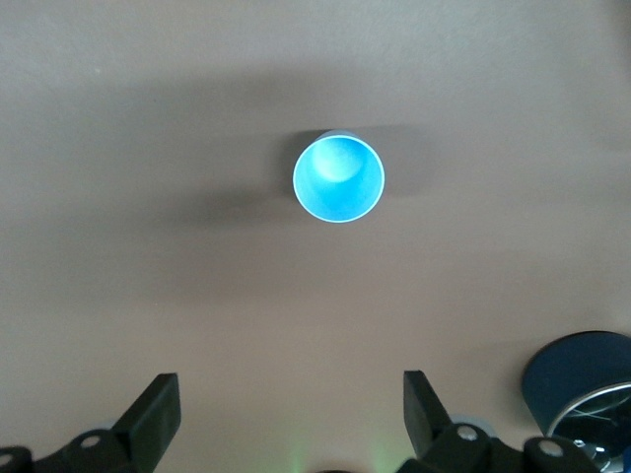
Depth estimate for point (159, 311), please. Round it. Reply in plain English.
The estimated depth of point (159, 311) from the camera is 49 centimeters.
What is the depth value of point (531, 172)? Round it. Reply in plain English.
Point (531, 172) is at a depth of 39 centimeters.
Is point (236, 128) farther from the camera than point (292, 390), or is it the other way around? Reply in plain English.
In terms of distance to the camera, between point (236, 128) and point (292, 390) the larger belongs to point (292, 390).
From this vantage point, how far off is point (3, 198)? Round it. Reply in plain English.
The distance from the camera to point (3, 198) is 43 centimeters.
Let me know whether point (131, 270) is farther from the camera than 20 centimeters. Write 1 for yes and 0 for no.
1
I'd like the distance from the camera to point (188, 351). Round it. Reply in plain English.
Point (188, 351) has a depth from the camera of 52 centimeters.
